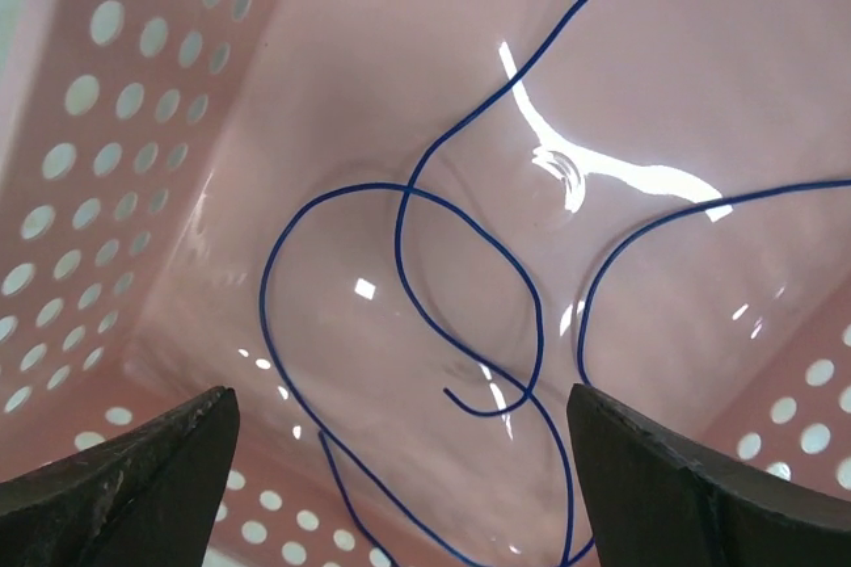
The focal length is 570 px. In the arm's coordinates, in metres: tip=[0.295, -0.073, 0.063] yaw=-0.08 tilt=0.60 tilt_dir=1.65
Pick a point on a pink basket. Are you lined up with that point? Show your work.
Pink basket: pixel (190, 112)
Spot straight below the gripper: (419, 339)
Gap right in the picture ≈ -0.061 m
Gap up in the picture ≈ 0.072 m
Picture right, in the arm's axes = (cos(yaw), sin(yaw)) = (cos(-0.08), sin(-0.08)) = (0.997, -0.080)
Picture up, in the arm's axes = (-sin(yaw), cos(yaw)) = (0.080, 0.997)
Move = gap right × picture right + gap up × picture up = -0.061 × (0.997, -0.080) + 0.072 × (0.080, 0.997) = (-0.055, 0.077) m
Goal = tip + move = (0.295, -0.073) + (-0.055, 0.077) = (0.240, 0.004) m
Length of the move = √((-0.055)² + 0.077²) = 0.095 m
Lined up (within 0.02 m)? 0.095 ≥ 0.02, so no
